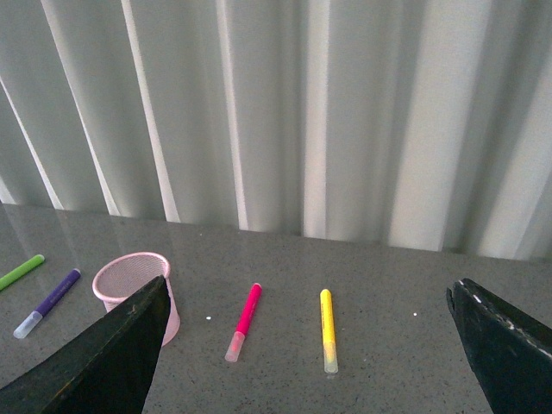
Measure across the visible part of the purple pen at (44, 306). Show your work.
True span: about 13.2 cm
Endpoints: (16, 337), (79, 271)
Span in pixels = sqrt((79 - 16)^2 + (337 - 271)^2) = 91 px
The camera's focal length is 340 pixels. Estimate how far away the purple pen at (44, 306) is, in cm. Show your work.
Depth = focal length * true span / span in pixels = 340 * 13.2 / 91 = 49.3 cm
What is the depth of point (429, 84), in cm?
49.1
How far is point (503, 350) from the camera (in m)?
0.078
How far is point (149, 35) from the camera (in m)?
0.537
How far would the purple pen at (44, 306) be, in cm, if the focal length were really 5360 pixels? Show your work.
Depth = focal length * true span / span in pixels = 5360 * 13.2 / 91 = 777.5 cm
